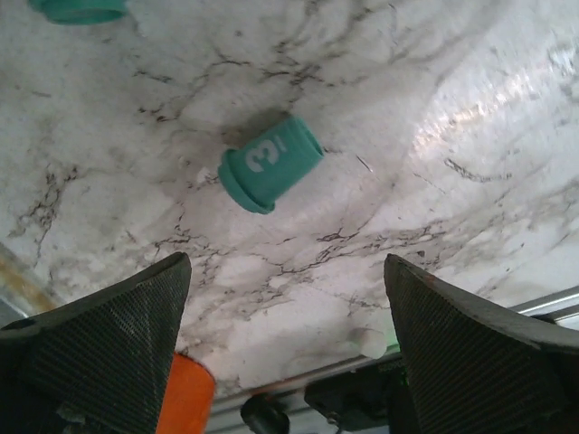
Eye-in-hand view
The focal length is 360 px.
depth margin point (207,315) over point (447,261) (mm) ... 65
depth margin point (276,322) over point (436,54) (mm) ... 118
point (270,194) range from camera (mm) ... 160
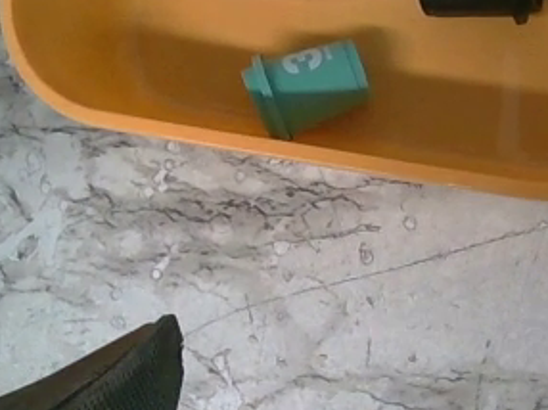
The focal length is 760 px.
point (399,255) range from camera (mm) ... 301
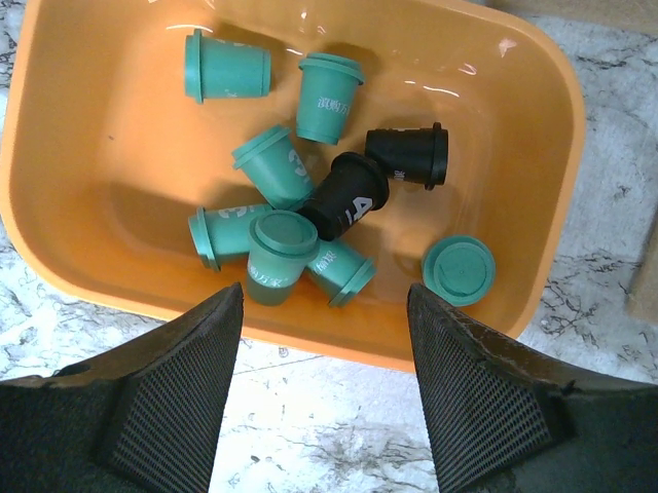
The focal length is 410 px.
point (286,221) range from camera (mm) ... 199
